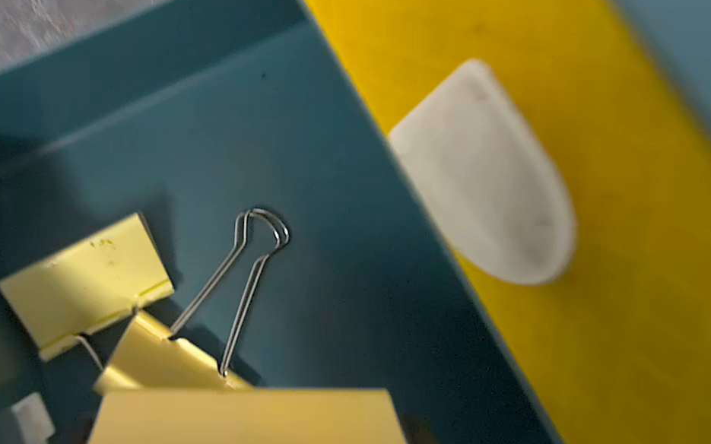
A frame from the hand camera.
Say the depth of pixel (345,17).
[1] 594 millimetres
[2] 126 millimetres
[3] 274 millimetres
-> [2]
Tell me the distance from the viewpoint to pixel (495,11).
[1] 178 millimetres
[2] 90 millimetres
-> [2]
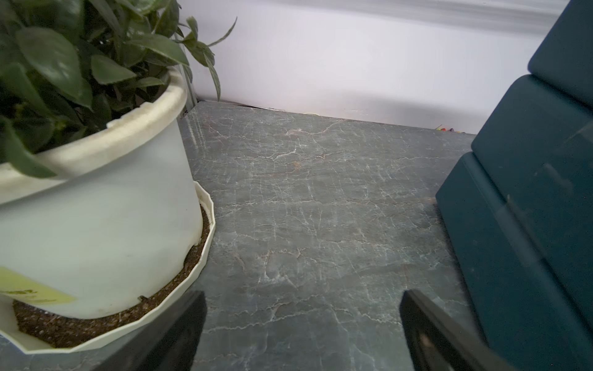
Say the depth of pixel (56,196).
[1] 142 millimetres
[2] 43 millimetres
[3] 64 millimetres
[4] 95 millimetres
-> [4]
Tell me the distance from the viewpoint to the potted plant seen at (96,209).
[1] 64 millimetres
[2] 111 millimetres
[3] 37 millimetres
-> [2]
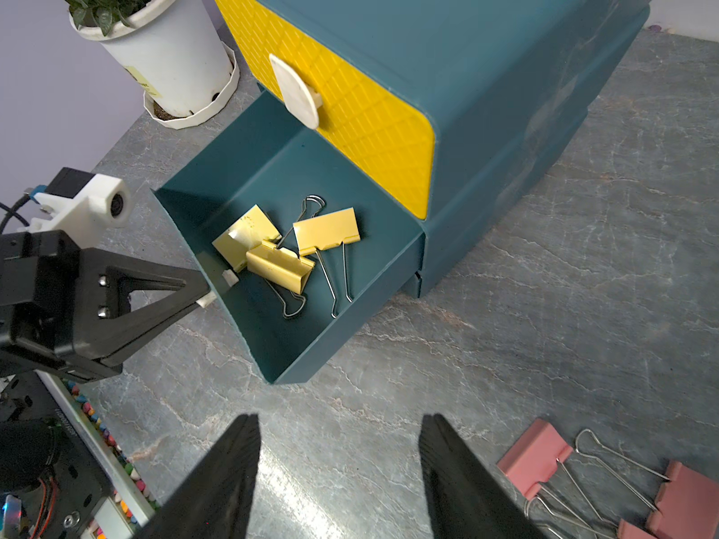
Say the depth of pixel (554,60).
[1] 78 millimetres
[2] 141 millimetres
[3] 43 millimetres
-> [2]
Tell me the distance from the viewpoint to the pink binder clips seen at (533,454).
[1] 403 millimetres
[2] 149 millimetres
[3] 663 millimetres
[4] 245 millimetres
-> [4]
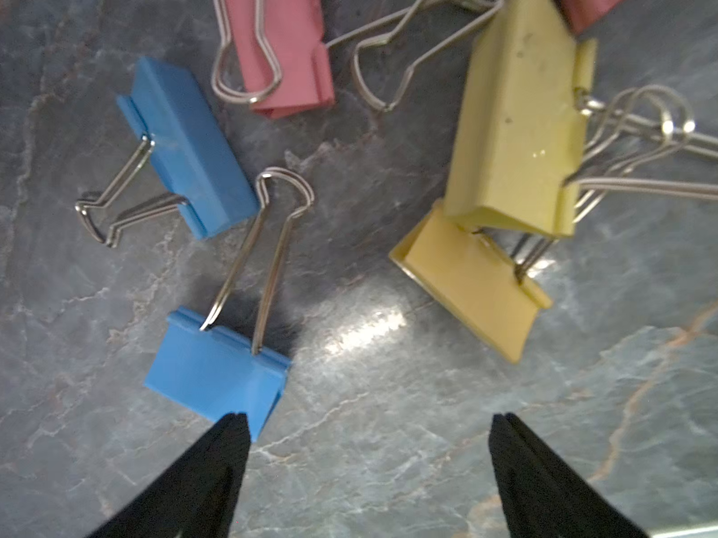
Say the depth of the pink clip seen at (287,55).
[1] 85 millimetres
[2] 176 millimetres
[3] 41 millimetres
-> [1]
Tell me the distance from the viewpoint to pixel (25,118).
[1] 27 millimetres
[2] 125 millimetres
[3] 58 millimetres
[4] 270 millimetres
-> [2]
